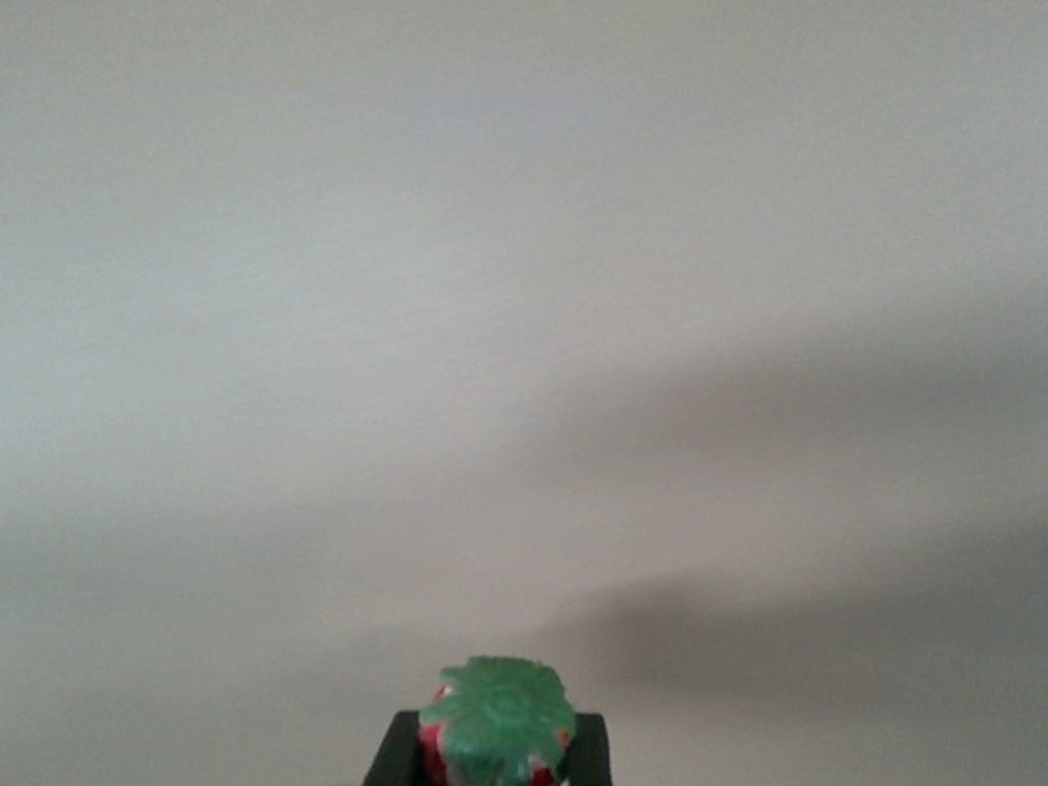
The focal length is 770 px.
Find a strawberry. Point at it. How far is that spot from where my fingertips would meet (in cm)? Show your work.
Where the fingertips would meet: at (502, 759), depth ~ 16.4 cm
Strawberry: at (497, 725), depth ~ 14.0 cm
Forward = object depth - fingertip depth = 14.0 - 16.4 = -2.4 cm
Right of the fingertips ~ 0.1 cm
Down from the fingertips ~ -1.5 cm
Straight-line distance = sqrt(forward**2 + right**2 + down**2) = sqrt((-2.4)**2 + 0.1**2 + (-1.5)**2) = 2.8 cm
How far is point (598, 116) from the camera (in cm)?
19.4
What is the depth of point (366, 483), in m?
0.22
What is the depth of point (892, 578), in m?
0.21
